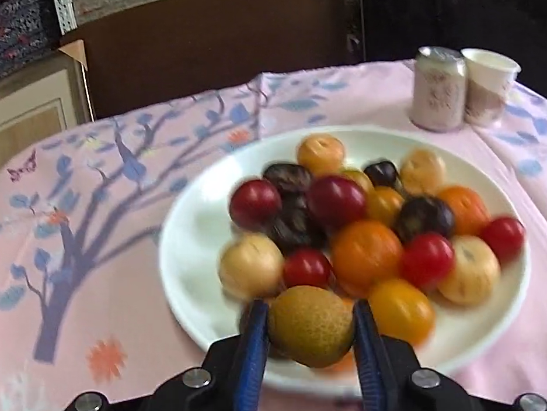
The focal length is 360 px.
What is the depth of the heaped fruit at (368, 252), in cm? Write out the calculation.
Real span ≈ 4.1 cm
Edges: (335, 274), (394, 236)
Span in pixels = √((394 - 335)² + (274 - 236)²) = 70 px
Depth = focal length × real span / span in pixels = 360 × 4.1 / 70 = 21.1 cm
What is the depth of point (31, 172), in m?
0.407
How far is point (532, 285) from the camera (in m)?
0.224
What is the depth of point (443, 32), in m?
0.987
